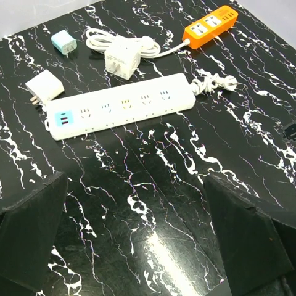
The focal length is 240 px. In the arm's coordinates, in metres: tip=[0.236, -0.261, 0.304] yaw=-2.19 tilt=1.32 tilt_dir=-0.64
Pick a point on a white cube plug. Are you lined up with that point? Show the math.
White cube plug: pixel (121, 56)
Where the gripper would land, going straight down: (127, 235)
Gap right in the picture ≈ -0.023 m
Gap up in the picture ≈ 0.346 m
Picture right, in the arm's axes = (cos(yaw), sin(yaw)) = (cos(-2.19), sin(-2.19)) = (-0.580, -0.814)
Picture up, in the arm's axes = (-sin(yaw), cos(yaw)) = (0.814, -0.580)
Move = gap right * picture right + gap up * picture up = -0.023 * (-0.580, -0.814) + 0.346 * (0.814, -0.580) = (0.295, -0.182) m
Target = tip + move = (0.236, -0.261) + (0.295, -0.182) = (0.531, -0.443) m
Distance to move = sqrt(0.295^2 + (-0.182)^2) = 0.347 m
Lined up (within 0.02 m)? 0.347 >= 0.02, so no
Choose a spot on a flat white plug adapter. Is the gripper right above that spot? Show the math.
Flat white plug adapter: pixel (46, 85)
Where the gripper would land, going straight down: (127, 235)
Gap right in the picture ≈ -0.178 m
Gap up in the picture ≈ 0.287 m
Picture right, in the arm's axes = (cos(yaw), sin(yaw)) = (cos(-2.19), sin(-2.19)) = (-0.580, -0.814)
Picture up, in the arm's axes = (-sin(yaw), cos(yaw)) = (0.814, -0.580)
Move = gap right * picture right + gap up * picture up = -0.178 * (-0.580, -0.814) + 0.287 * (0.814, -0.580) = (0.337, -0.022) m
Target = tip + move = (0.236, -0.261) + (0.337, -0.022) = (0.573, -0.283) m
Distance to move = sqrt(0.337^2 + (-0.022)^2) = 0.338 m
Lined up (within 0.02 m)? 0.338 >= 0.02, so no
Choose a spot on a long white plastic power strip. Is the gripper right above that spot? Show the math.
Long white plastic power strip: pixel (122, 105)
Where the gripper would land, going straight down: (127, 235)
Gap right in the picture ≈ -0.017 m
Gap up in the picture ≈ 0.246 m
Picture right, in the arm's axes = (cos(yaw), sin(yaw)) = (cos(-2.19), sin(-2.19)) = (-0.580, -0.814)
Picture up, in the arm's axes = (-sin(yaw), cos(yaw)) = (0.814, -0.580)
Move = gap right * picture right + gap up * picture up = -0.017 * (-0.580, -0.814) + 0.246 * (0.814, -0.580) = (0.210, -0.129) m
Target = tip + move = (0.236, -0.261) + (0.210, -0.129) = (0.446, -0.390) m
Distance to move = sqrt(0.210^2 + (-0.129)^2) = 0.246 m
Lined up (within 0.02 m)? 0.246 >= 0.02, so no
